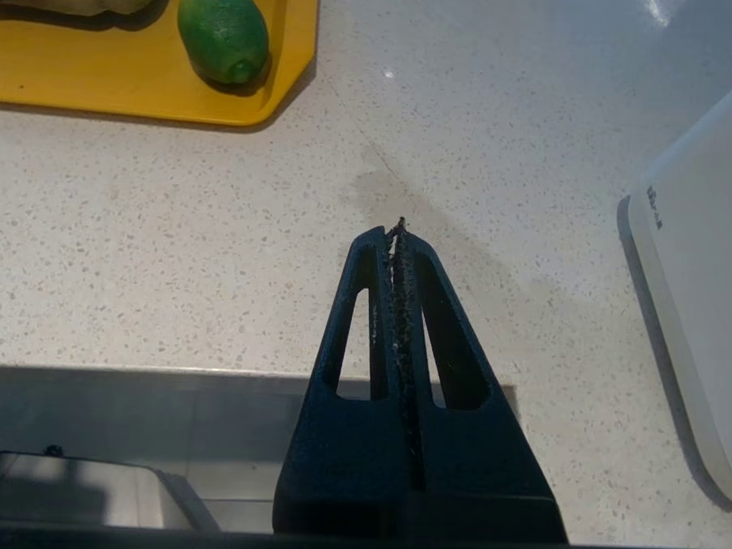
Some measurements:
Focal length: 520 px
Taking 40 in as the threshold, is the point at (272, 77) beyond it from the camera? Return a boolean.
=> false
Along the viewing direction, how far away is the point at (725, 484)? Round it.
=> about 11 in
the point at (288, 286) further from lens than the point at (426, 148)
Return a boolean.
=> false
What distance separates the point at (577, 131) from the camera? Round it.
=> about 15 in
